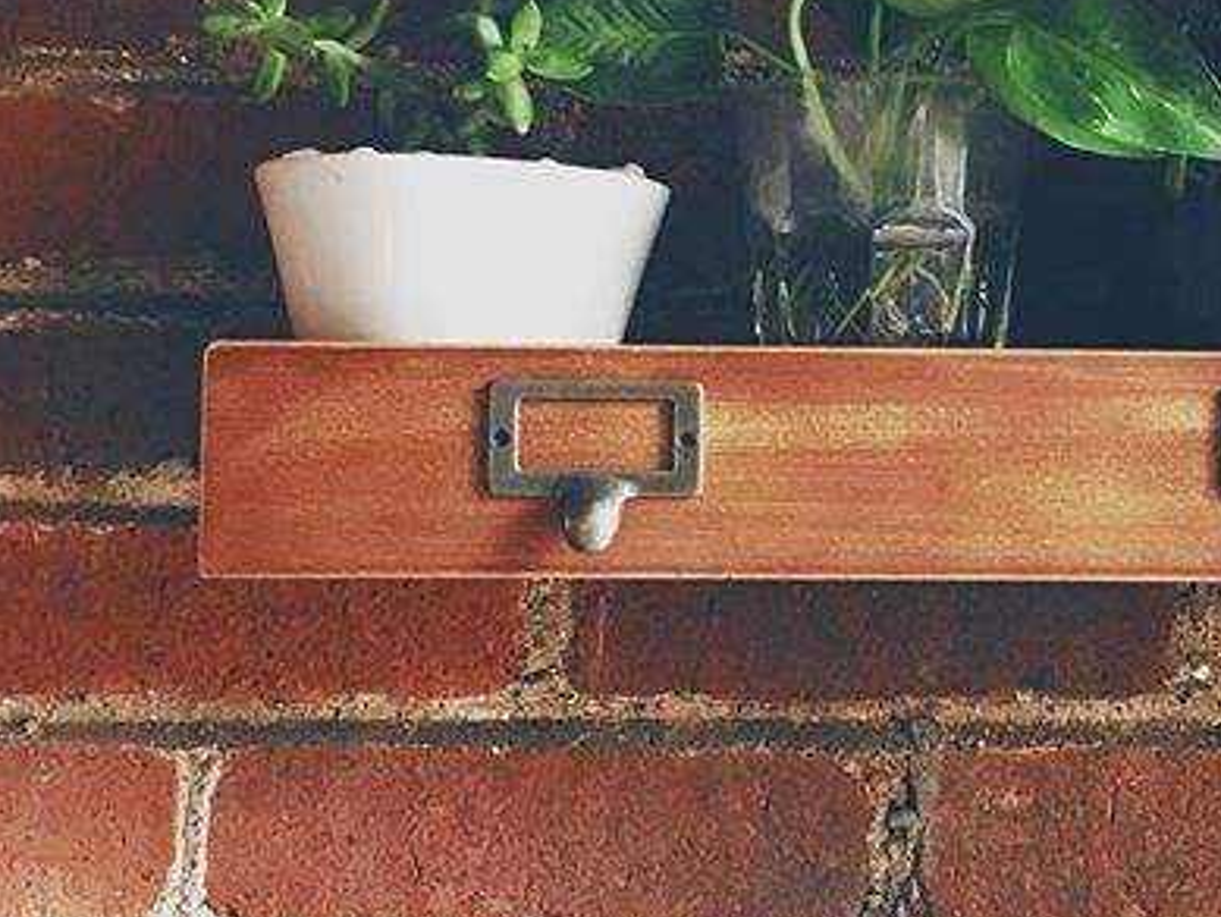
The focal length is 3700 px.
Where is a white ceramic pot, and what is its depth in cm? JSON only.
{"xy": [456, 246], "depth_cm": 101.1}
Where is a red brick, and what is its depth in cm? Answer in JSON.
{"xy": [544, 840], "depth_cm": 117.7}
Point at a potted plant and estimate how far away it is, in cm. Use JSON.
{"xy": [933, 98], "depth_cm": 105.1}
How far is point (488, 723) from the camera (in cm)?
117.9
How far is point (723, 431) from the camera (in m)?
1.000
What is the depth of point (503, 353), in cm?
100.2
